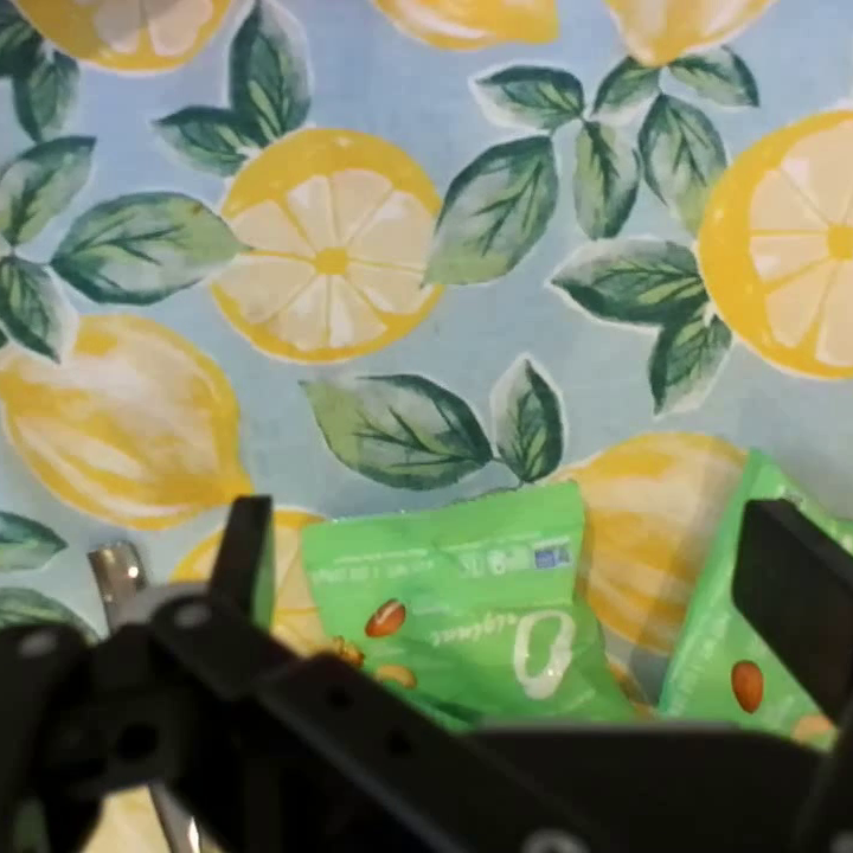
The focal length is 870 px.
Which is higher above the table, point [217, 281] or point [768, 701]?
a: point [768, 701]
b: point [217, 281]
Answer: a
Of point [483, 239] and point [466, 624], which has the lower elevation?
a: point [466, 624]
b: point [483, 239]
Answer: b
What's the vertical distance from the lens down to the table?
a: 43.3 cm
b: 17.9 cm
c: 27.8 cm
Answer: c
